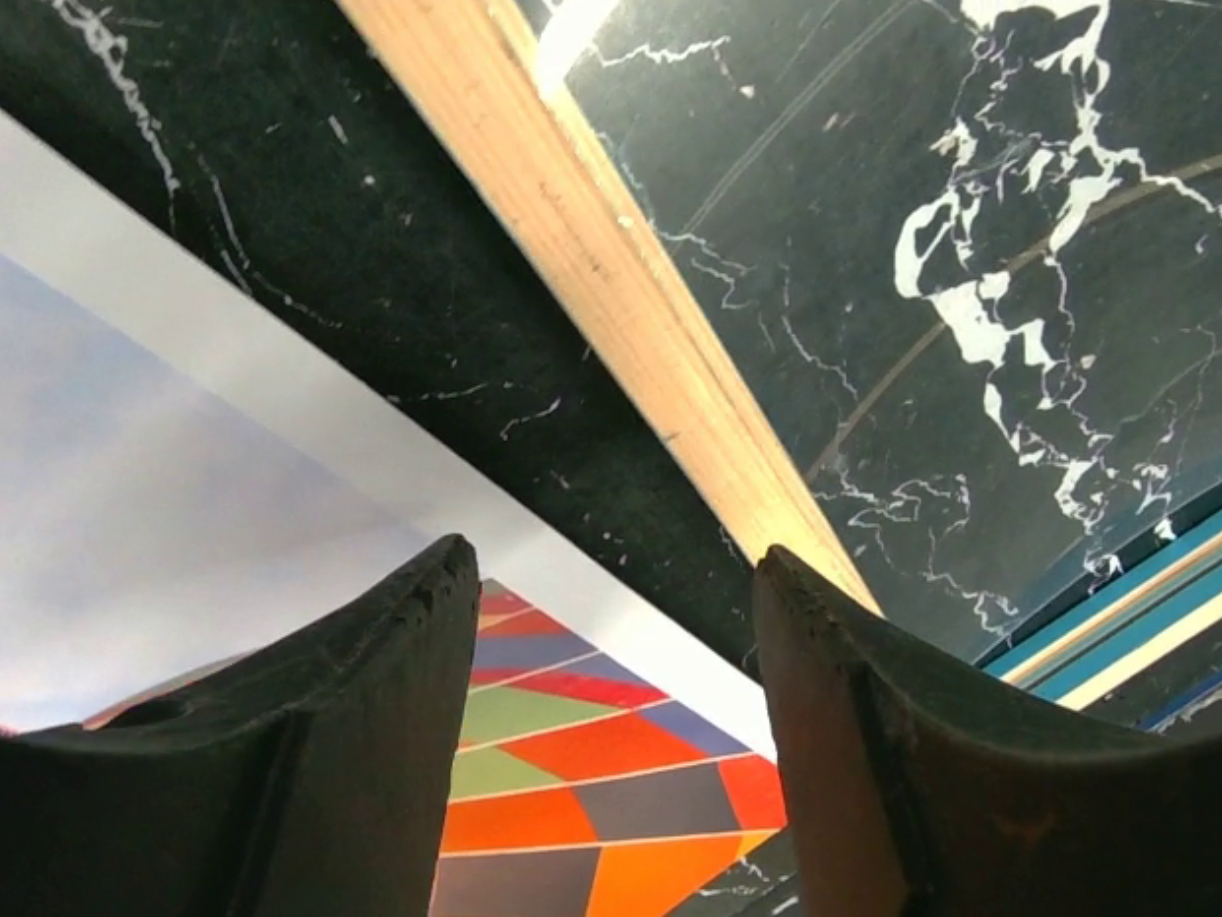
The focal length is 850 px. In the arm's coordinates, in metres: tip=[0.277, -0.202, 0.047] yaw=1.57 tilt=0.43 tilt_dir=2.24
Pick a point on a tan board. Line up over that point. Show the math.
Tan board: at (441, 22)
Going straight down, the gripper lands at: (565, 461)
Gap right in the picture ≈ -0.016 m
Gap up in the picture ≈ 0.081 m
Picture right, in the arm's axes = (cos(yaw), sin(yaw)) = (cos(1.57), sin(1.57)) = (0.001, 1.000)
Picture up, in the arm's axes = (-sin(yaw), cos(yaw)) = (-1.000, 0.001)
Move = gap right × picture right + gap up × picture up = -0.016 × (0.001, 1.000) + 0.081 × (-1.000, 0.001) = (-0.081, -0.016) m
Goal = tip + move = (0.277, -0.202) + (-0.081, -0.016) = (0.196, -0.218) m
Length of the move = √((-0.081)² + (-0.016)²) = 0.083 m
Lined up before moving (within 0.02 m)? 0.083 ≥ 0.02, so no
